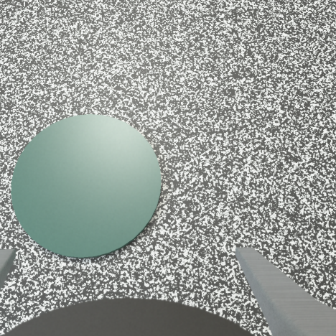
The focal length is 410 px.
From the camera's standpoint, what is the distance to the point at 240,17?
29.1cm

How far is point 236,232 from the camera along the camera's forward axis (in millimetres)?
237

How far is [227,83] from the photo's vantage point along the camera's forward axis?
0.892 feet

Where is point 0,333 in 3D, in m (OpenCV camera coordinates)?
(-0.089, 0.088, 0.214)

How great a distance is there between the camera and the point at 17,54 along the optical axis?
0.913ft

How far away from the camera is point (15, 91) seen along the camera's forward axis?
0.268 metres

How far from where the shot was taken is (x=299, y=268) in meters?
0.230

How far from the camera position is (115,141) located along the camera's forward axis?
251 mm

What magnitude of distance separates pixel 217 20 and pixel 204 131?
86mm

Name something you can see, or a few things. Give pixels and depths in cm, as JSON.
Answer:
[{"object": "coaster", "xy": [86, 186], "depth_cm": 24.1}]

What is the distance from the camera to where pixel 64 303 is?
22.0 cm

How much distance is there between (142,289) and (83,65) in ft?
0.494

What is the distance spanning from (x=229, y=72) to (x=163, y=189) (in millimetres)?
91

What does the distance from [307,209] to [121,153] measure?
4.43 inches

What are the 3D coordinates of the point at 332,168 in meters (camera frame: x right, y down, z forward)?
(0.096, 0.000, 0.252)
